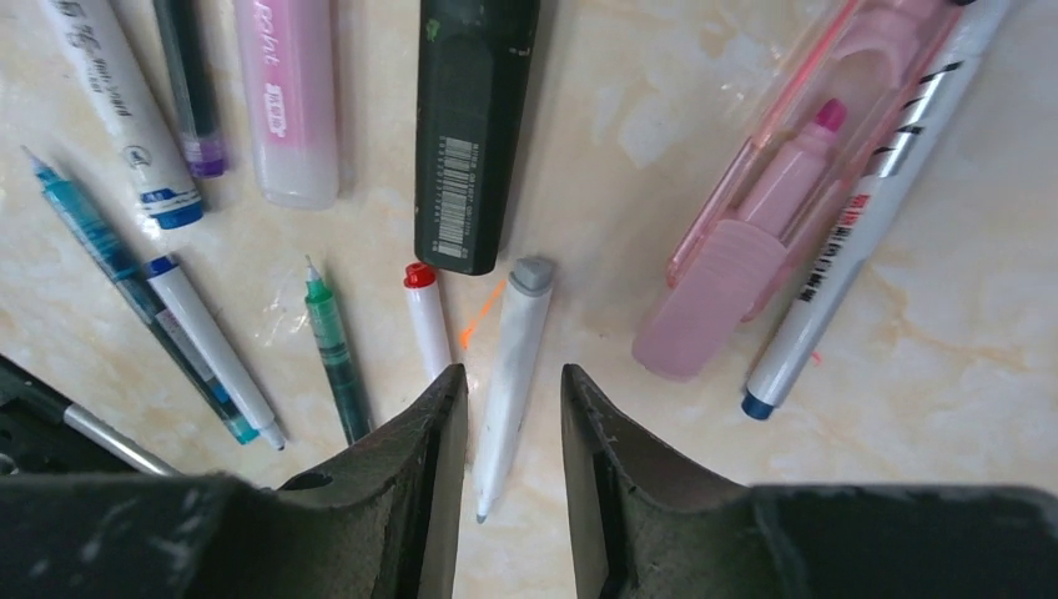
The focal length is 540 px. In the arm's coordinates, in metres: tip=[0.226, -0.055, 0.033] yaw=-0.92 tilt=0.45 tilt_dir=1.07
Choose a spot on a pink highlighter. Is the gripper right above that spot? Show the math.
Pink highlighter: pixel (747, 243)
Going straight down, the gripper lands at: (527, 344)
Offset right in the picture ≈ 0.056 m
Offset up in the picture ≈ 0.039 m
Picture right, in the arm's axes = (cos(yaw), sin(yaw)) = (cos(-0.92), sin(-0.92)) = (0.606, -0.796)
Picture up, in the arm's axes = (-sin(yaw), cos(yaw)) = (0.796, 0.606)
Move = offset right × picture right + offset up × picture up = 0.056 × (0.606, -0.796) + 0.039 × (0.796, 0.606) = (0.065, -0.021) m
New position = tip + move = (0.226, -0.055) + (0.065, -0.021) = (0.291, -0.076) m
Length of the move = √(0.065² + (-0.021)²) = 0.068 m
Lined up (within 0.02 m)? 0.068 ≥ 0.02, so no
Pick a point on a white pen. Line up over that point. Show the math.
White pen: pixel (893, 167)
Going straight down, the gripper lands at: (527, 344)
Offset right in the picture ≈ 0.084 m
Offset up in the picture ≈ 0.059 m
Picture right, in the arm's axes = (cos(yaw), sin(yaw)) = (cos(-0.92), sin(-0.92)) = (0.606, -0.796)
Picture up, in the arm's axes = (-sin(yaw), cos(yaw)) = (0.796, 0.606)
Move = offset right × picture right + offset up × picture up = 0.084 × (0.606, -0.796) + 0.059 × (0.796, 0.606) = (0.098, -0.031) m
New position = tip + move = (0.226, -0.055) + (0.098, -0.031) = (0.324, -0.086) m
Length of the move = √(0.098² + (-0.031)²) = 0.103 m
Already lined up (within 0.02 m)? 0.103 ≥ 0.02, so no
